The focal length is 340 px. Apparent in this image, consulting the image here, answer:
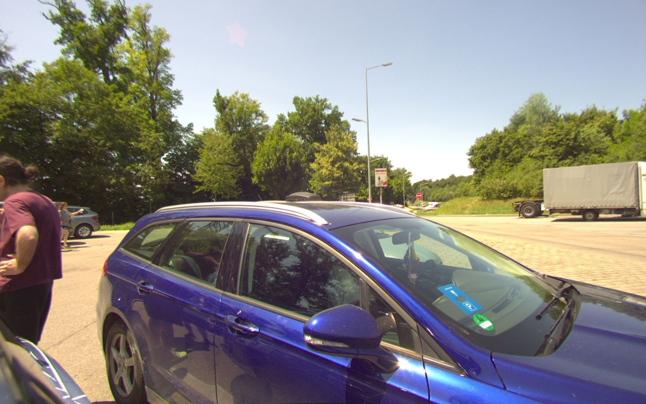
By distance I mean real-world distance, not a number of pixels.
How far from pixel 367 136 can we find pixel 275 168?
36.9ft

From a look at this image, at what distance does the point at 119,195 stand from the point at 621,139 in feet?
166

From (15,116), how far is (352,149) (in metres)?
22.2

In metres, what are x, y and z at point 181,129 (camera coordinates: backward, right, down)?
(-43.05, -17.45, -8.94)

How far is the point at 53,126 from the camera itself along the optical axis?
23.4 meters

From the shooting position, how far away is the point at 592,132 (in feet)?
117

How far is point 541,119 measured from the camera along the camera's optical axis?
4278 cm

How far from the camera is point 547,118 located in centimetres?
4168

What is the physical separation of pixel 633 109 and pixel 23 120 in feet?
183

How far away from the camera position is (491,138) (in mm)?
47394

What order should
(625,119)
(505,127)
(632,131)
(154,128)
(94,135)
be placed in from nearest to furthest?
(94,135) < (154,128) < (632,131) < (625,119) < (505,127)

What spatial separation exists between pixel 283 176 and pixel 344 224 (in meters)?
32.9

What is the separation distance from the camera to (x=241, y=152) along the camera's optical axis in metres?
50.7

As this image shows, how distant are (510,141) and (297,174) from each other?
3056 cm

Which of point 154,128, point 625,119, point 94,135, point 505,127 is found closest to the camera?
point 94,135

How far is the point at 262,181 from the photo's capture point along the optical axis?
3502 cm

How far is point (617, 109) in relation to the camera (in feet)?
128

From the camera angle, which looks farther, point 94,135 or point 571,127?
point 571,127

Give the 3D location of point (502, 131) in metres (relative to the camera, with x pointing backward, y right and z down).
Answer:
(-49.33, 27.18, -9.85)

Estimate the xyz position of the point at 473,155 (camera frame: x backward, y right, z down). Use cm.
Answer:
(-4972, 2311, -661)

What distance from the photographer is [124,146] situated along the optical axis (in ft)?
86.2

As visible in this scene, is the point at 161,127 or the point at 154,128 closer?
the point at 154,128

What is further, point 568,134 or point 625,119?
point 625,119
